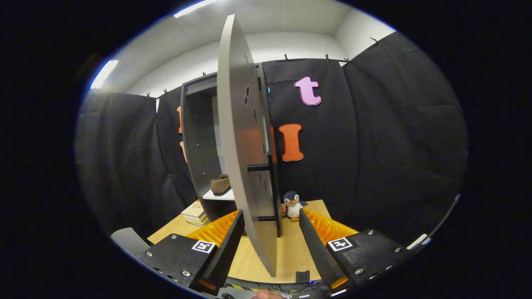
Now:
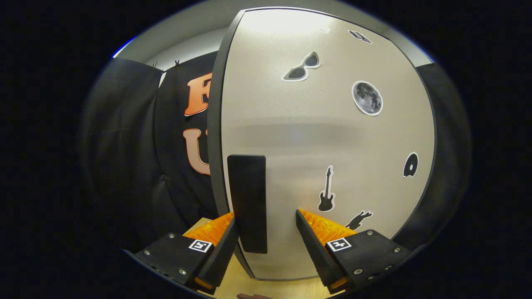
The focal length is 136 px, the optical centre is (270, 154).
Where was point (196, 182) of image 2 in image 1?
hidden
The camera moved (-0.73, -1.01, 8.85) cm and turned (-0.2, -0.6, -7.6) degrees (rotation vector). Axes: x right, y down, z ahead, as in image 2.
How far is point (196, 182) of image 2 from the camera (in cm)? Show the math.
Match in image 1: hidden, so can't triangulate
Depth ≈ 73.4 cm
